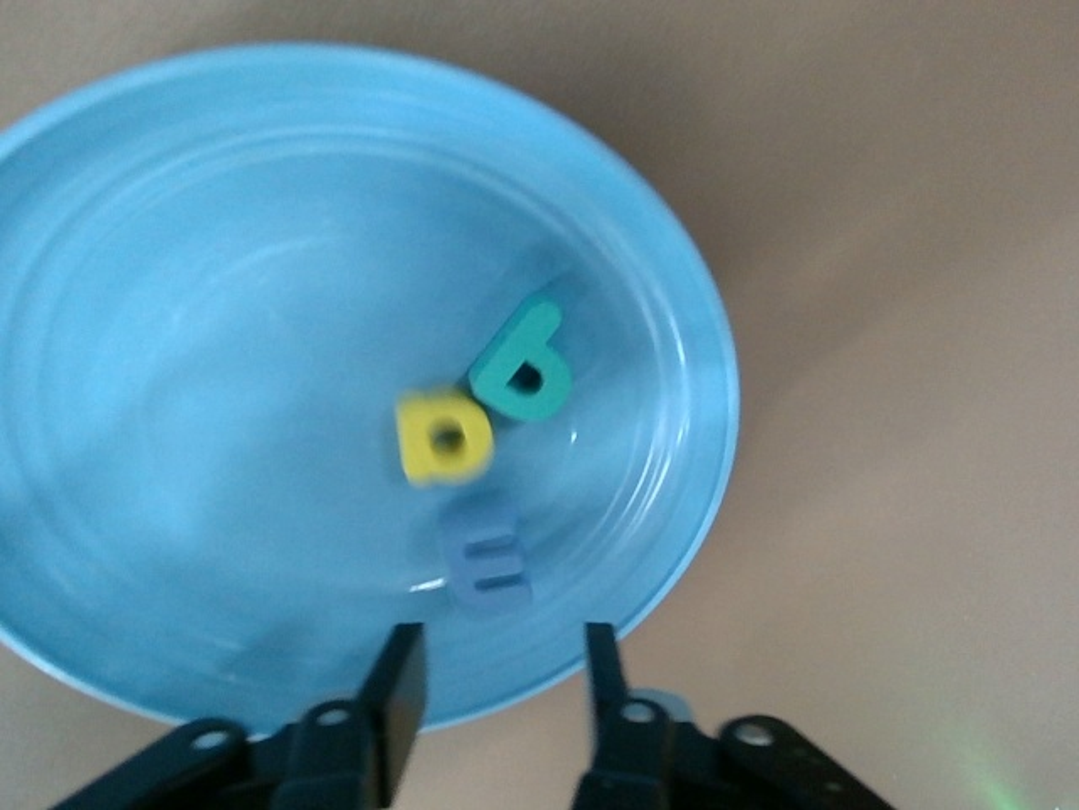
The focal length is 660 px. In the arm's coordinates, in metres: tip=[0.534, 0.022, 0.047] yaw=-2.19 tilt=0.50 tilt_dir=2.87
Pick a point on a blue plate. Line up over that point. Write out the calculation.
Blue plate: pixel (260, 243)
Spot straight below the gripper: (483, 536)
Error right in the picture: about -0.045 m
Error up in the picture: about 0.093 m
Picture right, in the arm's axes = (cos(yaw), sin(yaw)) = (cos(-2.19), sin(-2.19)) = (-0.580, -0.814)
Picture up, in the arm's axes = (-sin(yaw), cos(yaw)) = (0.814, -0.580)
Move = error right * picture right + error up * picture up = -0.045 * (-0.580, -0.814) + 0.093 * (0.814, -0.580) = (0.102, -0.017) m
Goal = tip + move = (0.534, 0.022) + (0.102, -0.017) = (0.636, 0.005) m
Distance to move = sqrt(0.102^2 + (-0.017)^2) = 0.103 m
Lined up before moving (within 0.02 m)? 0.103 >= 0.02, so no
